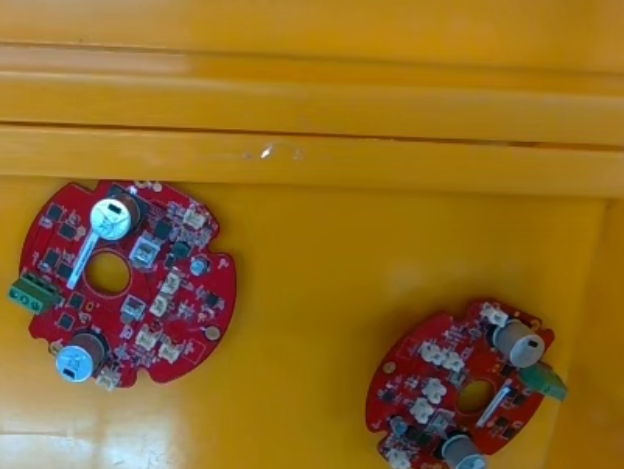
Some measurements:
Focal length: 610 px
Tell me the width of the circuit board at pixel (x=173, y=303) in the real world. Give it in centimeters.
approx. 9 cm
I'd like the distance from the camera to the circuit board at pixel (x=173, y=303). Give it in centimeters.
approx. 25 cm
